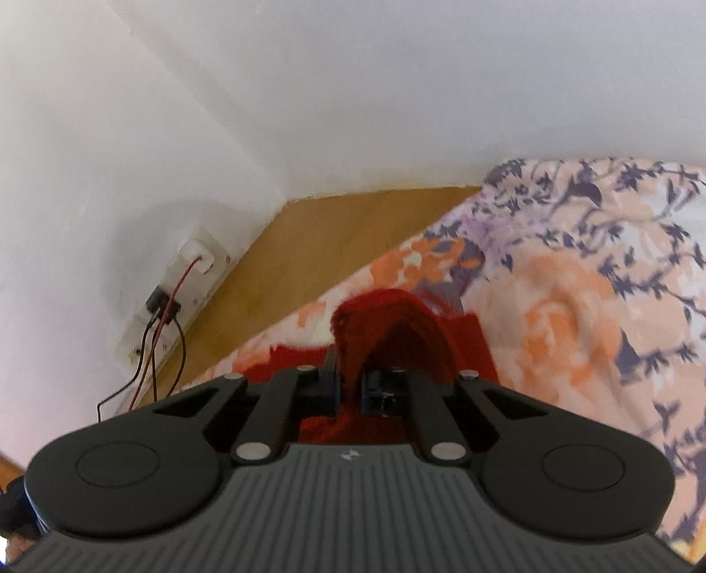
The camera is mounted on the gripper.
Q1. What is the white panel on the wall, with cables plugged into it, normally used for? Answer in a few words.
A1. Supplying electrical power

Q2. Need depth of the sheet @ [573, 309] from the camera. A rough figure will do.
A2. 6 inches

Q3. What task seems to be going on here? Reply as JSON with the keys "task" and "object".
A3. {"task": "picking up or handling a cloth", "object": "red cloth"}

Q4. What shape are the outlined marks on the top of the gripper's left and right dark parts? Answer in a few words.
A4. Oval

